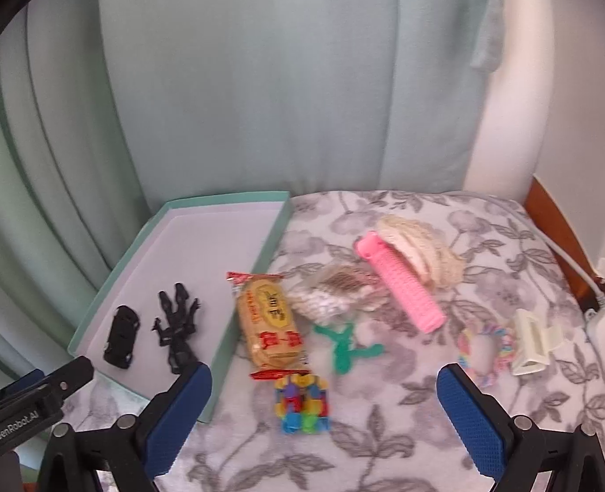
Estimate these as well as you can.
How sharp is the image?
The image is slightly soft and a little hazy, but the objects are still easy to make out.
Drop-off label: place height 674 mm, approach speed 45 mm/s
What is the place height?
The place height is 674 mm.
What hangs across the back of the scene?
A pale blue-green curtain
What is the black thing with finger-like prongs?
It looks like a small black skeleton-style hand.
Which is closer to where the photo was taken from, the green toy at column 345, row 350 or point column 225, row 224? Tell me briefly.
The closer one is the green toy at column 345, row 350.
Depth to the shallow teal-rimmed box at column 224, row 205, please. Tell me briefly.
Estimated at 40.1 centimeters.
